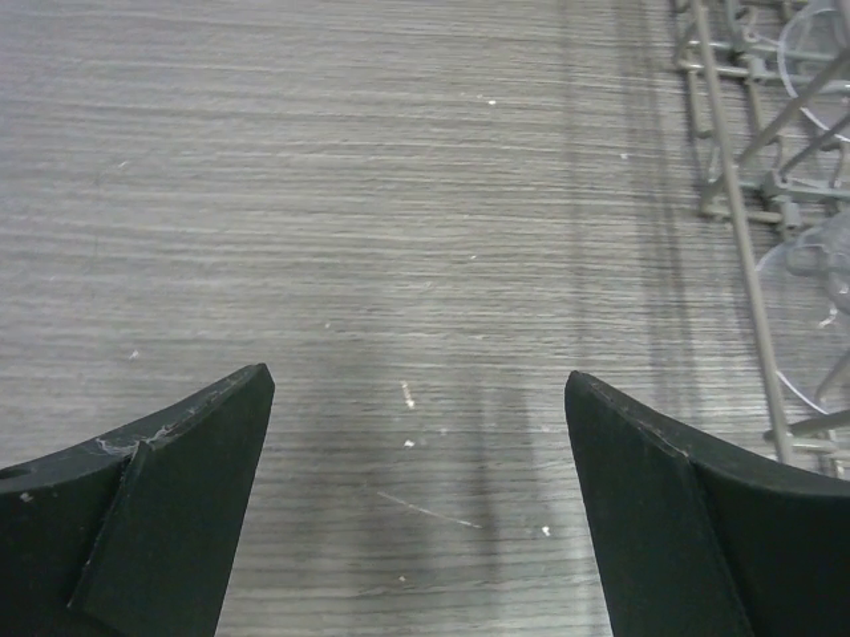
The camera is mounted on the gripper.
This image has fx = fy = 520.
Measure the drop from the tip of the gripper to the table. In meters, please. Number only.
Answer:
0.04
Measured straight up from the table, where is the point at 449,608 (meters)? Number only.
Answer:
0.00
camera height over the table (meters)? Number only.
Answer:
0.19
